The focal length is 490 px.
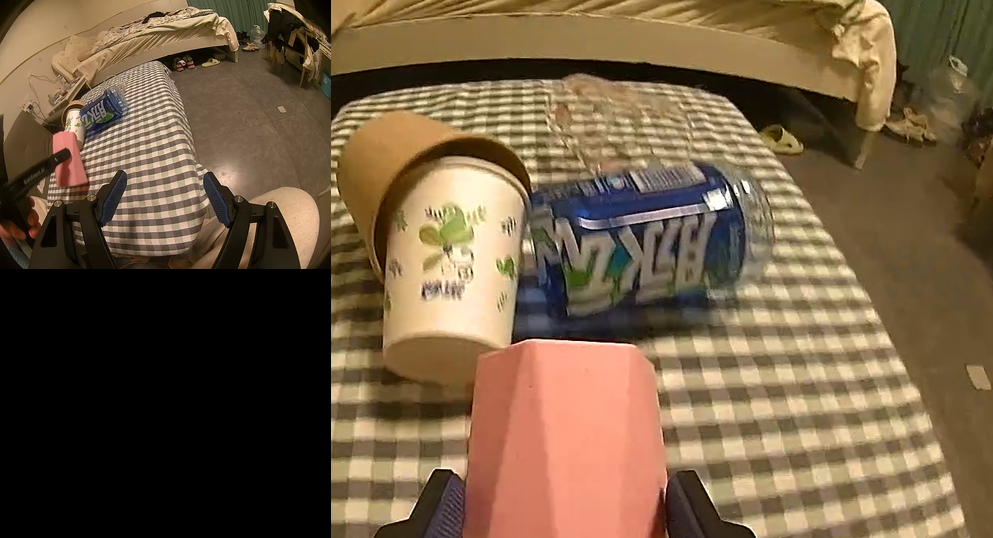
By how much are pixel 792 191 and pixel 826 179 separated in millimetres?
1278

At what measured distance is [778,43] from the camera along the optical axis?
1.329m

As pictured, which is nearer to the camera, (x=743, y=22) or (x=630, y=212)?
(x=630, y=212)

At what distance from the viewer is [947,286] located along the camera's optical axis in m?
1.294

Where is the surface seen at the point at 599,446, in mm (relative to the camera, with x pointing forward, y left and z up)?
(97, 13, -37)

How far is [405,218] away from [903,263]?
4.564ft

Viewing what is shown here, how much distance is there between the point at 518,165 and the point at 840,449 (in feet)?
0.677

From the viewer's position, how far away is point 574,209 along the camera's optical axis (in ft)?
0.657

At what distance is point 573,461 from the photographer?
0.307 ft

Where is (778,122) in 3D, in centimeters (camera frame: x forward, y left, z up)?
(168.5, -43.1, 53.6)

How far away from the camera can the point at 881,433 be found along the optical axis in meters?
0.227

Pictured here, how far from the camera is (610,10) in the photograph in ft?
3.980

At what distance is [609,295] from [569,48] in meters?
1.234

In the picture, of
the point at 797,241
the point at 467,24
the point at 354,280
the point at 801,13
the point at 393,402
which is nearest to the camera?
the point at 393,402

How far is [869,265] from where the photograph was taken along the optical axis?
1259 millimetres

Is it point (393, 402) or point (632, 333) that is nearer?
point (393, 402)

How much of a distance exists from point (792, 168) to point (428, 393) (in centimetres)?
150.4

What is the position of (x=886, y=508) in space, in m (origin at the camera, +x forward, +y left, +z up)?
(0.195, -0.113, -0.106)

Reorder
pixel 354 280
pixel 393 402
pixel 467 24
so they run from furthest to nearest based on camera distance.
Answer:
pixel 467 24
pixel 354 280
pixel 393 402

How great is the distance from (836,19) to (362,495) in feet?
5.114

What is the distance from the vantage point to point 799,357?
0.827 ft

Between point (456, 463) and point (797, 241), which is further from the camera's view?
point (797, 241)

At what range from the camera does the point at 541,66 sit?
143.0cm
